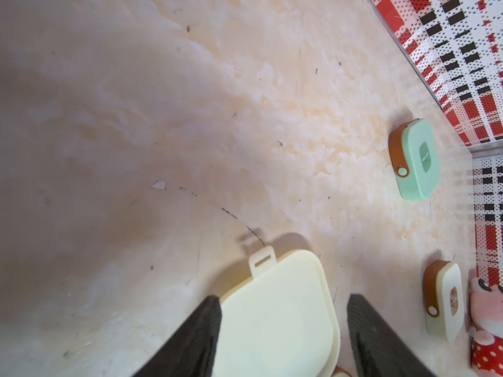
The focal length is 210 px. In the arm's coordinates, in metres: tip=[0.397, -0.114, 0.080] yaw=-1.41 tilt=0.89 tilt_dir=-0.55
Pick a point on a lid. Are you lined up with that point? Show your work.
Lid: at (279, 331)
Where the gripper would land if it went straight down: (224, 278)
Error right in the image ~ 0.046 m
Error up in the image ~ -0.043 m
Image right, in the arm's axes = (cos(yaw), sin(yaw)) = (cos(-1.41), sin(-1.41)) = (0.160, -0.987)
Image up, in the arm's axes = (-sin(yaw), cos(yaw)) = (0.987, 0.160)
Move = error right * image right + error up * image up = 0.046 * (0.160, -0.987) + (-0.043) * (0.987, 0.160) = (-0.035, -0.052) m
New position = tip + move = (0.397, -0.114) + (-0.035, -0.052) = (0.362, -0.166) m
Length of the move = sqrt((-0.035)**2 + (-0.052)**2) = 0.063 m
Lined up (within 0.02 m)? 0.063 >= 0.02, so no
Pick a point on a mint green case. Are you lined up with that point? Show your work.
Mint green case: at (417, 185)
Where the gripper would land if it went straight down: (224, 278)
Error right in the image ~ 0.268 m
Error up in the image ~ 0.084 m
Image right, in the arm's axes = (cos(yaw), sin(yaw)) = (cos(-1.41), sin(-1.41)) = (0.160, -0.987)
Image up, in the arm's axes = (-sin(yaw), cos(yaw)) = (0.987, 0.160)
Move = error right * image right + error up * image up = 0.268 * (0.160, -0.987) + 0.084 * (0.987, 0.160) = (0.126, -0.251) m
New position = tip + move = (0.397, -0.114) + (0.126, -0.251) = (0.523, -0.365) m
Length of the move = sqrt(0.126**2 + (-0.251)**2) = 0.281 m
Lined up (within 0.02 m)? 0.281 >= 0.02, so no
